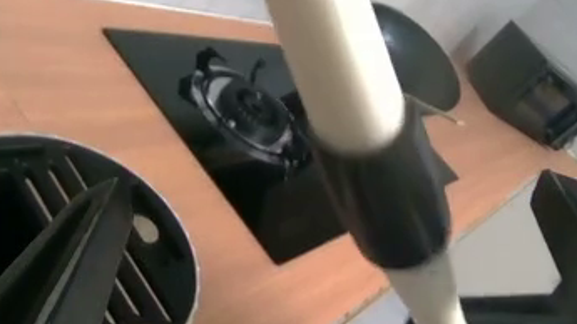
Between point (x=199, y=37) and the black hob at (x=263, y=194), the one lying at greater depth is point (x=199, y=37).
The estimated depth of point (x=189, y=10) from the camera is 0.937 meters.
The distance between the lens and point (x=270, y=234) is 0.678 meters.
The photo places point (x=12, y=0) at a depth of 0.687 meters.
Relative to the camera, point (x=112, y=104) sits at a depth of 0.681 meters.
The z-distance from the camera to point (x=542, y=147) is 1.766 meters.
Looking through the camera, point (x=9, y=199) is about 0.261 meters away.
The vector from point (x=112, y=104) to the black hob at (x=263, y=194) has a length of 0.220 meters.
